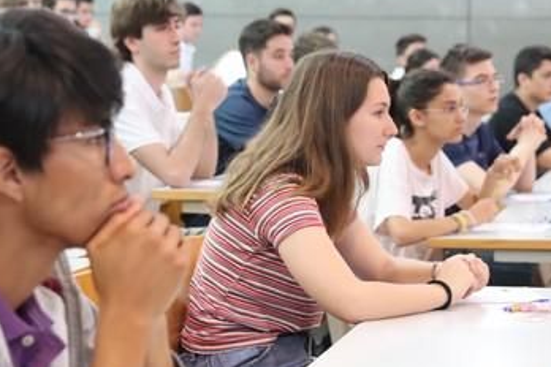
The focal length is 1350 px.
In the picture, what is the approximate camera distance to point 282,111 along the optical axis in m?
3.18

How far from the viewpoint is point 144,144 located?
17.0ft

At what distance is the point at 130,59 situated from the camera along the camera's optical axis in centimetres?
570

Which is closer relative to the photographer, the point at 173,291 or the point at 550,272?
the point at 173,291

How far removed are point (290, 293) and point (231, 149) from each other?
3134 mm

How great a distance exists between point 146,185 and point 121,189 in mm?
3878

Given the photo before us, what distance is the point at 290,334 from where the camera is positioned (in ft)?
10.3

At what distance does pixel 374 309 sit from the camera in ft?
9.53

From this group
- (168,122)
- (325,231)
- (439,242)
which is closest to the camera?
(325,231)

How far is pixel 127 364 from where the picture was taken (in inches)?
56.8

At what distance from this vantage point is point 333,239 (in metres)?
3.27

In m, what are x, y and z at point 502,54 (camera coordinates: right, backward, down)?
(1.84, -10.88, -1.04)

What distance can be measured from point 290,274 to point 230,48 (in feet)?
27.3

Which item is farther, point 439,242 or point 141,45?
point 141,45

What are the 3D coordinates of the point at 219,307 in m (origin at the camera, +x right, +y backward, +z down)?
(-0.13, -3.09, 0.28)

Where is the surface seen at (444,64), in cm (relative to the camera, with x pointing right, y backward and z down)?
(82, -655, -58)

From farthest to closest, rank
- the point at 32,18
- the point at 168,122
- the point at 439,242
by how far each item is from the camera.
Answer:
the point at 168,122 > the point at 439,242 > the point at 32,18

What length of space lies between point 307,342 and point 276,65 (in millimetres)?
3346

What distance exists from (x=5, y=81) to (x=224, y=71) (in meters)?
7.71

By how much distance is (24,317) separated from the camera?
4.87 ft

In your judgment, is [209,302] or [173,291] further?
[209,302]

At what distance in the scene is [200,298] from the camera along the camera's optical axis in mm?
3143

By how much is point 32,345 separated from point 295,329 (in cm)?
172
